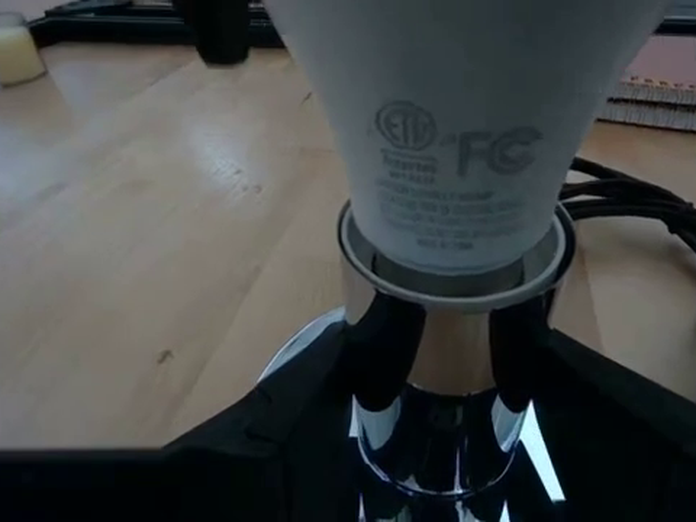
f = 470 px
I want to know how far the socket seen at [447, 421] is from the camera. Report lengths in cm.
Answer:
About 9.1 centimeters from the camera.
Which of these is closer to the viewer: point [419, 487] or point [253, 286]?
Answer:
Point [419, 487] is closest.
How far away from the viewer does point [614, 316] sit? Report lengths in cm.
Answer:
Looks like 16.0 centimeters.
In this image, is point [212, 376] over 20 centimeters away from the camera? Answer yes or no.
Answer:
No.
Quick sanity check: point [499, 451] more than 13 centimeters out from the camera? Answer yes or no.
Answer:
No.
